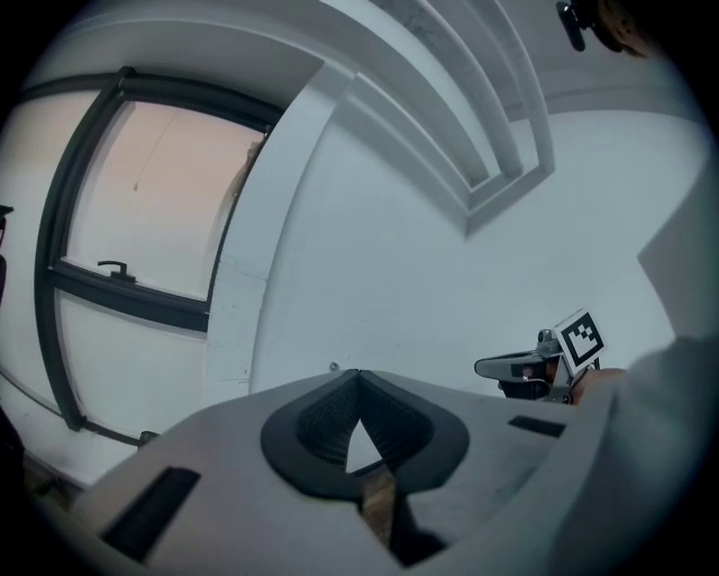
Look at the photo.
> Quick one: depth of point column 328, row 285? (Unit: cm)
~47.4cm.
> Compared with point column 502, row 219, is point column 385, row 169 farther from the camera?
Nope.
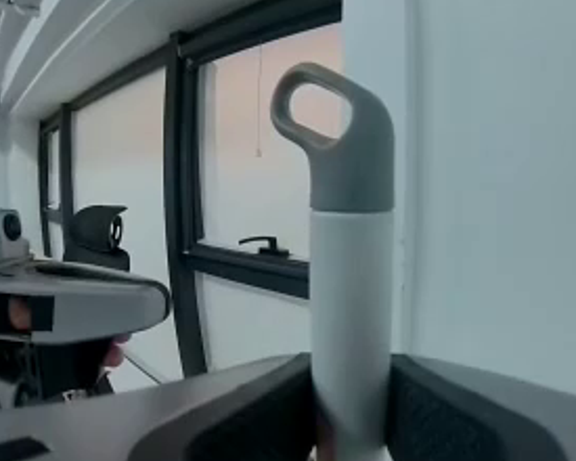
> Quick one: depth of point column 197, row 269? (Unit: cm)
~128.5cm.
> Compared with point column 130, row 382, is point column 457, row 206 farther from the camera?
Nope.
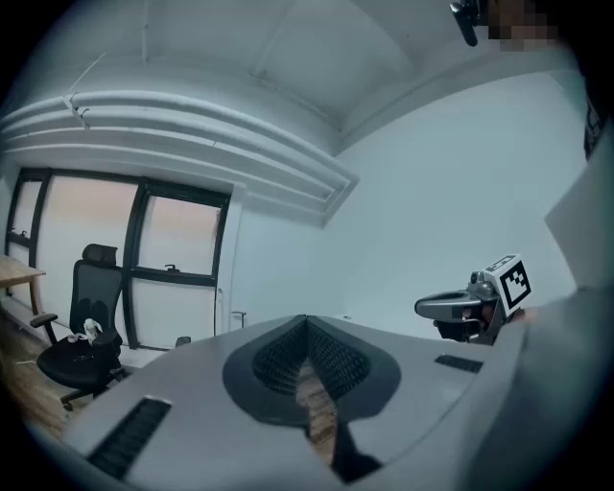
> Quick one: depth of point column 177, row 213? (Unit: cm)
~114.2cm.
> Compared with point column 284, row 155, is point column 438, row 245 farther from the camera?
Nope.
